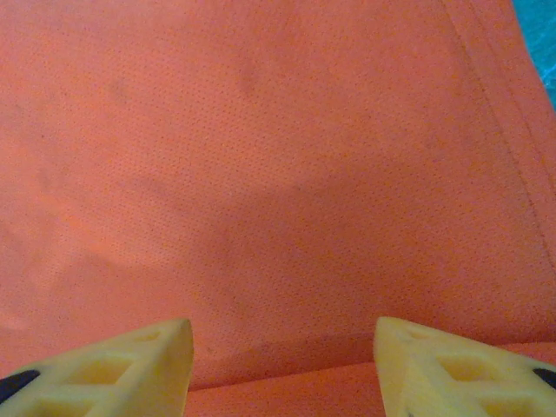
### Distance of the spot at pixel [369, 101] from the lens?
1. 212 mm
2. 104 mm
2

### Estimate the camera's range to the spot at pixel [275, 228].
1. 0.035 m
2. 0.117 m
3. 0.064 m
2

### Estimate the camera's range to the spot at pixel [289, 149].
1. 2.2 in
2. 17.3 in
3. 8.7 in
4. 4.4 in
4

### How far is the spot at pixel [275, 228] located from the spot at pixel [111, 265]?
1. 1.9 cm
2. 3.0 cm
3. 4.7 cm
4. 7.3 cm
4

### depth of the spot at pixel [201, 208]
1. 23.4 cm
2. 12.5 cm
2

